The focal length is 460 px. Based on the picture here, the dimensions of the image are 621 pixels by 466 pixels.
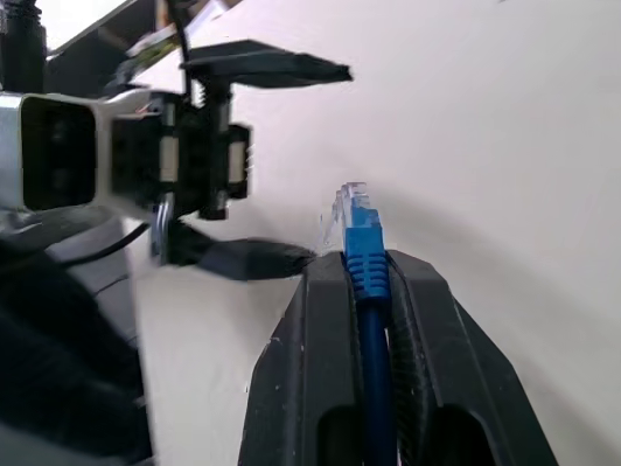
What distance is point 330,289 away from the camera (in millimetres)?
77

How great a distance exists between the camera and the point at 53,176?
16.9cm

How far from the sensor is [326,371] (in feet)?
0.201

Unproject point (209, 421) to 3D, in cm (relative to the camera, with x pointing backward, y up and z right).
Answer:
(-23.7, -9.6, -5.1)

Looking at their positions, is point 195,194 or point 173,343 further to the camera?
point 173,343

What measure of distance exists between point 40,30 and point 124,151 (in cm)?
5.5

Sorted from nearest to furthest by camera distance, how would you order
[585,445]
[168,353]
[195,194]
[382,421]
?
[382,421]
[585,445]
[195,194]
[168,353]

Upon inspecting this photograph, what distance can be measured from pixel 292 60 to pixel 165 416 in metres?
0.200

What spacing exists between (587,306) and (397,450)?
0.483 feet

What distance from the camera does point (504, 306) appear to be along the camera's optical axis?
197 mm

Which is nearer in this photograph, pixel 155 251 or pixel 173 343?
pixel 155 251

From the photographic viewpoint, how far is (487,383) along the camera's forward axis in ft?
0.200

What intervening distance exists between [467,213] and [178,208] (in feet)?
0.468

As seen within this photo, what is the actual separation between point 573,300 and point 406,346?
148 mm

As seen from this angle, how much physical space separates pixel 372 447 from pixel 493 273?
0.158m

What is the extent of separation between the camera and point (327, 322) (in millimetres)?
69

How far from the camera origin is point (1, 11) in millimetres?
175

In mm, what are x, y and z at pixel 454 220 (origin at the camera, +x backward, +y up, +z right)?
(-237, 7, 75)

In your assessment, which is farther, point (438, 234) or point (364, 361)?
point (438, 234)

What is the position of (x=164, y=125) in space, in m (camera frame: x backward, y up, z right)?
(-0.192, 0.045, -0.061)

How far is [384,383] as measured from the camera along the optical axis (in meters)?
0.074

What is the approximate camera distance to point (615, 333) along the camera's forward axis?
17.0 cm

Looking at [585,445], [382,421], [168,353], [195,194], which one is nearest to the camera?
[382,421]
